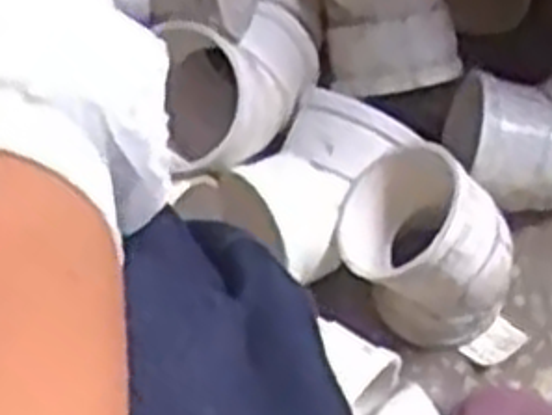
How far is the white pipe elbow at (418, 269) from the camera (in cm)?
73.1
